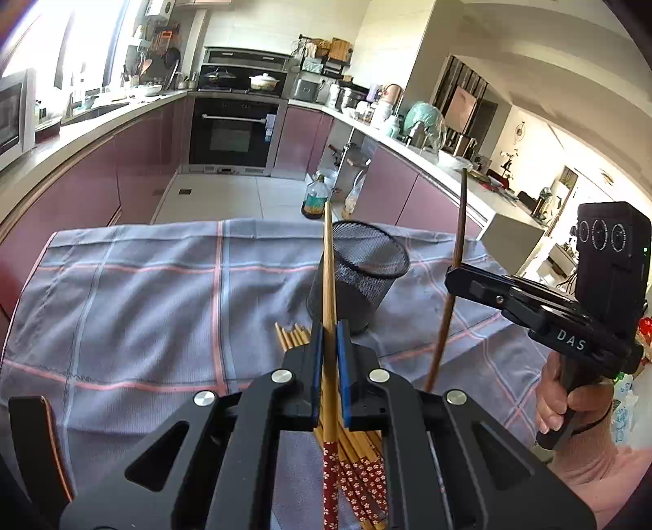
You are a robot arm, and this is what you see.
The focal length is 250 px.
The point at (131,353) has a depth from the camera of 16.7 cm.
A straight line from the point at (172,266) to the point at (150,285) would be 3.9 cm long.
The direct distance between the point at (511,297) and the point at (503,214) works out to 79.3 cm.
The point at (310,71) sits 205.0 cm from the camera.
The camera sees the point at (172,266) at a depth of 25.9 cm.
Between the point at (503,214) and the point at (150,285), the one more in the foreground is the point at (150,285).
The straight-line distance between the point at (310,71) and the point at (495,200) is 228.1 cm.
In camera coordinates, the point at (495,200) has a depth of 85.2 cm.
